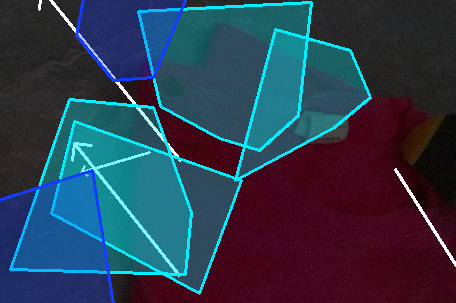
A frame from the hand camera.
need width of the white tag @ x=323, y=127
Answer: 0.7 in
